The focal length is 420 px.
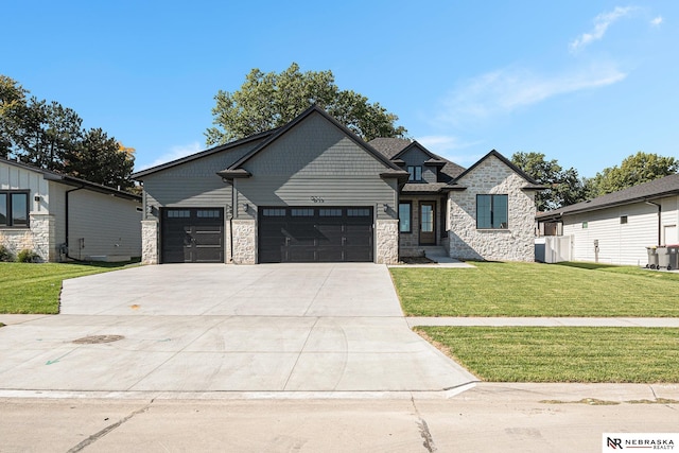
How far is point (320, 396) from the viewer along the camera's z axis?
5188 mm

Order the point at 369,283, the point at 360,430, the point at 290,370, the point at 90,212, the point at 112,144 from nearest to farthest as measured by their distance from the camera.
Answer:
the point at 360,430, the point at 290,370, the point at 369,283, the point at 90,212, the point at 112,144

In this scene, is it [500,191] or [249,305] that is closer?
[249,305]

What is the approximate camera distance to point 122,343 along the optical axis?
24.9ft

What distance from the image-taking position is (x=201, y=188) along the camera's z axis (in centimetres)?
2062

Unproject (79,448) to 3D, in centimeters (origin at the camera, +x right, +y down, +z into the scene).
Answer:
(-241, 205, 386)

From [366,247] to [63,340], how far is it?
1366 cm

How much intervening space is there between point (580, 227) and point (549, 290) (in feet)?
68.3

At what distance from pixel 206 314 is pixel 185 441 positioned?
6.54m

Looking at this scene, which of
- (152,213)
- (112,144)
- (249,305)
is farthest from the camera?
(112,144)

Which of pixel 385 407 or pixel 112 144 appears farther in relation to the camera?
pixel 112 144

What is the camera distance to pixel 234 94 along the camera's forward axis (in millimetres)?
42531

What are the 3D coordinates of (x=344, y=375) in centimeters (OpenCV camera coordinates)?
(7, 210, 591)

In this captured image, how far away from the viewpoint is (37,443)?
13.0 feet

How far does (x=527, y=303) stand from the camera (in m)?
11.0

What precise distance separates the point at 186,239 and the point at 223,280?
22.6 feet

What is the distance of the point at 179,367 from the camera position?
6246 millimetres

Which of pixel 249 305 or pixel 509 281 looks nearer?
pixel 249 305

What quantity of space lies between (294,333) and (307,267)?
9.82 meters

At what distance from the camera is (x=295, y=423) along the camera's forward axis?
4375mm

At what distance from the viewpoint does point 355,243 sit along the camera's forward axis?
19812mm

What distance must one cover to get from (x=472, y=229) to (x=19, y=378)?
20764 mm

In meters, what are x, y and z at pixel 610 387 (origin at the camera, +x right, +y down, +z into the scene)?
(3.39, 2.02, 5.23)
